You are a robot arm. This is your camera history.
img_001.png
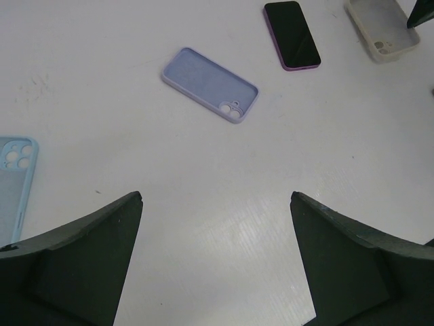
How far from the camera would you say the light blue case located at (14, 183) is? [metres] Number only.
0.348
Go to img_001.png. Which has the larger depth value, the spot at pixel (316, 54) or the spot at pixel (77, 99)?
spot at pixel (316, 54)
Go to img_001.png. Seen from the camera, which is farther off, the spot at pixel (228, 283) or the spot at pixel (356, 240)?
spot at pixel (228, 283)
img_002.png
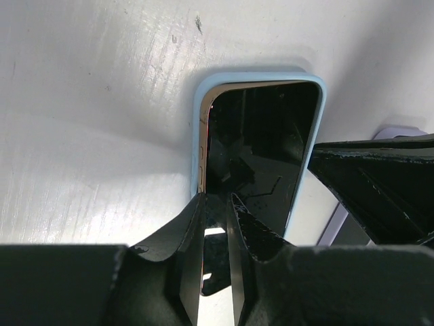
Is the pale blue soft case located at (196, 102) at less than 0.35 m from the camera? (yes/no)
Yes.
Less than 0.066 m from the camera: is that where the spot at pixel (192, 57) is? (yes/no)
No.
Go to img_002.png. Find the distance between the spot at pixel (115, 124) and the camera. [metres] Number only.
0.133
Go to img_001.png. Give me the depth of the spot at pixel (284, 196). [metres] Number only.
0.383
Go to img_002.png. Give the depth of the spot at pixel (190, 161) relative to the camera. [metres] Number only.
0.162
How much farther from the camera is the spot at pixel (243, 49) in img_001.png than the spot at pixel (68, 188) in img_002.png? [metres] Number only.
0.319
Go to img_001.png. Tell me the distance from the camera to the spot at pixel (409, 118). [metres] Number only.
0.449
